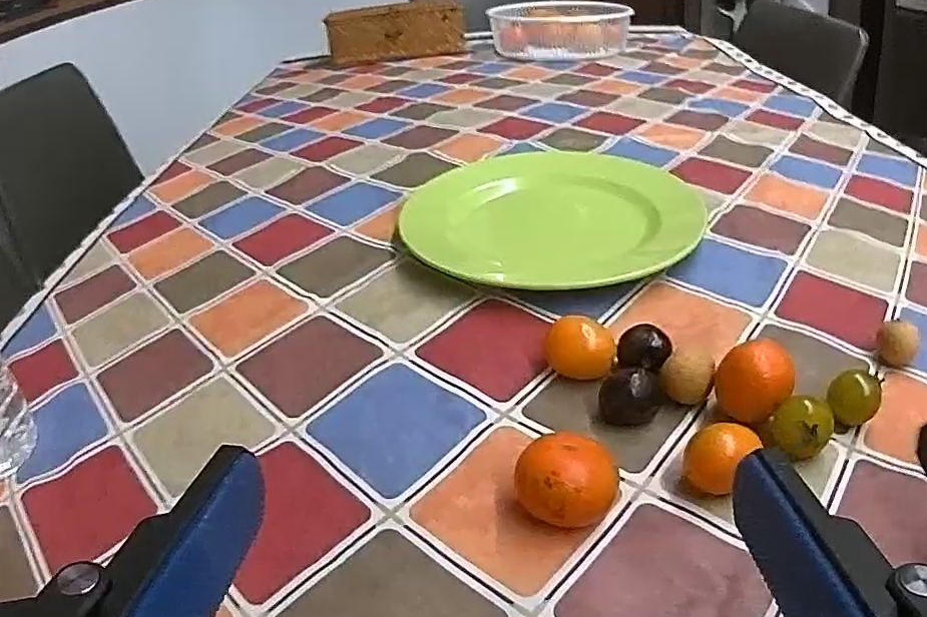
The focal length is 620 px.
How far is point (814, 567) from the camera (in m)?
0.076
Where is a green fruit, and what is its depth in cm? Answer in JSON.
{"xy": [853, 395], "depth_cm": 25.4}
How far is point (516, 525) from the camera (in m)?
0.236
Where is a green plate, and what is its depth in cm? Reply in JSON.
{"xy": [524, 218], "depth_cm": 46.0}
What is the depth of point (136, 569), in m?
0.070
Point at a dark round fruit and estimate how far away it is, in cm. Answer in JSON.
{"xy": [630, 395], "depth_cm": 27.3}
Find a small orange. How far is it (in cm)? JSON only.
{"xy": [568, 476], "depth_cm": 21.9}
